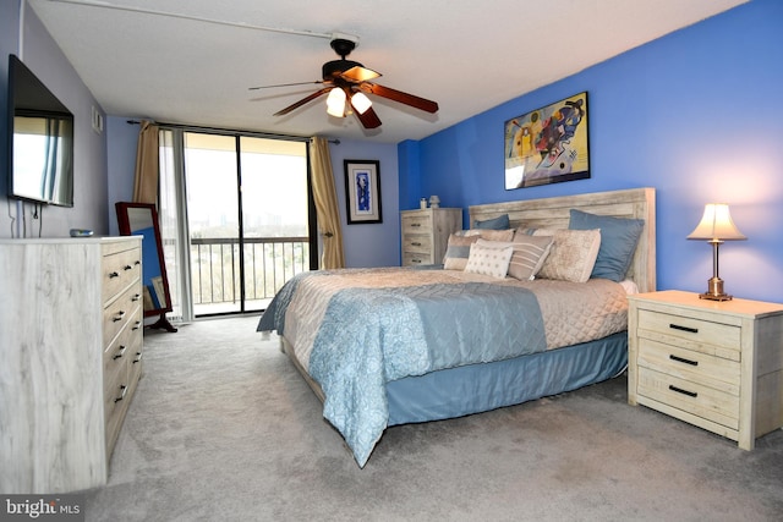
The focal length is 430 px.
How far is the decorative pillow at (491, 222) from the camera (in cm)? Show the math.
Opposite edges: (473, 225), (509, 221)
Actual size ≈ 35.2 cm
Size in pixels = √((509 - 473)² + (225 - 221)²) = 36 px
Distance from the camera = focal length × actual size / size in pixels = 430 × 35.2 / 36 = 420.4 cm
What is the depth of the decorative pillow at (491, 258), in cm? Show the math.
Opposite edges: (468, 255), (509, 263)
Actual size ≈ 31.5 cm
Size in pixels = √((509 - 468)² + (263 - 255)²) = 42 px
Distance from the camera = focal length × actual size / size in pixels = 430 × 31.5 / 42 = 322.5 cm
